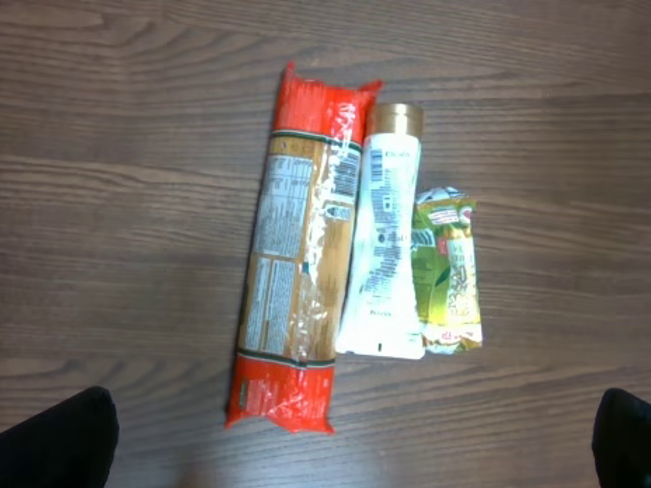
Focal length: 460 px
If someone pokes the right side of the pasta packet at (x=298, y=268) from the camera's perspective, does it slide farther or closer with respect to the green snack pouch?
farther

If the green snack pouch and the pasta packet at (x=298, y=268) swapped places, on which side of the green snack pouch would the pasta packet at (x=298, y=268) then be in the image, right or left?
right

